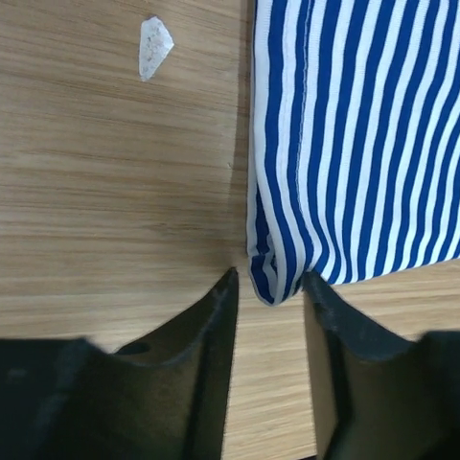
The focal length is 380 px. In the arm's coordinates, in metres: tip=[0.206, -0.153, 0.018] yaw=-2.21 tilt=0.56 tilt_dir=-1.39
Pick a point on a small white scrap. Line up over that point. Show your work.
Small white scrap: pixel (156, 42)
Where the gripper would land: (273, 278)
Gap right in the picture ≈ -0.033 m
Gap up in the picture ≈ 0.084 m
Picture right, in the arm's axes = (cos(yaw), sin(yaw)) = (cos(-2.21), sin(-2.21)) = (-0.597, -0.803)
Picture up, in the arm's axes = (-sin(yaw), cos(yaw)) = (0.803, -0.597)
Move = gap right × picture right + gap up × picture up = -0.033 × (-0.597, -0.803) + 0.084 × (0.803, -0.597) = (0.087, -0.024) m
Goal = tip + move = (0.206, -0.153) + (0.087, -0.024) = (0.293, -0.177) m
Length of the move = √(0.087² + (-0.024)²) = 0.090 m
Lined up before moving (within 0.02 m)? 0.090 ≥ 0.02, so no
